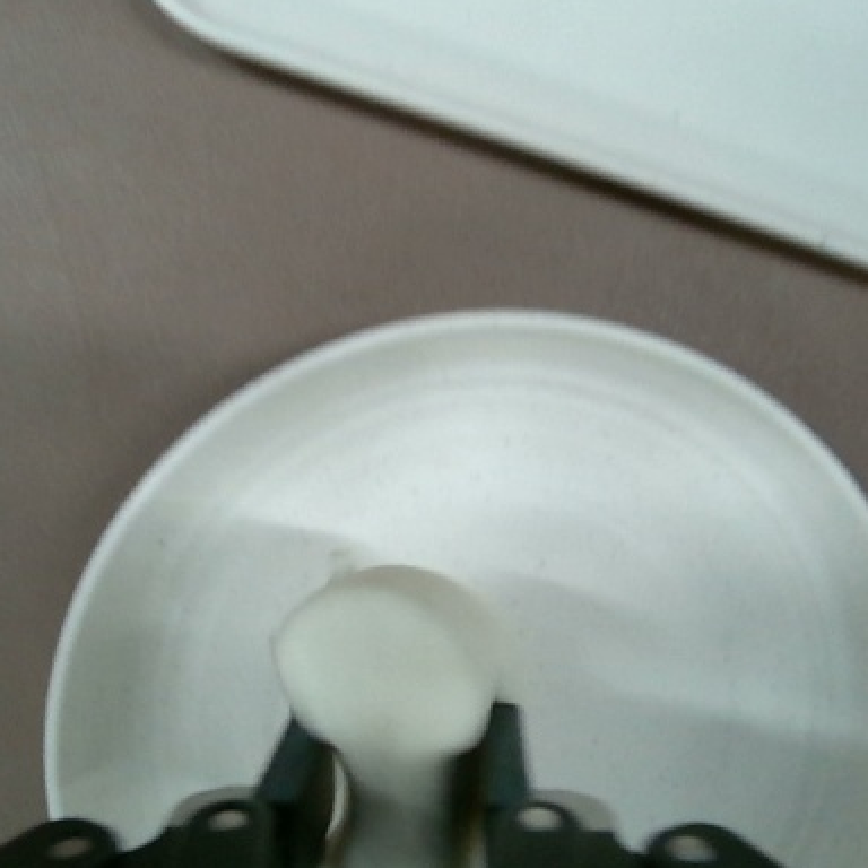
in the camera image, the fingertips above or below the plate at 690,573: below
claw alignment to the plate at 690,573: right by 2.5 inches, then up by 1.3 inches
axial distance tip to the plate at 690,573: 1.6 inches
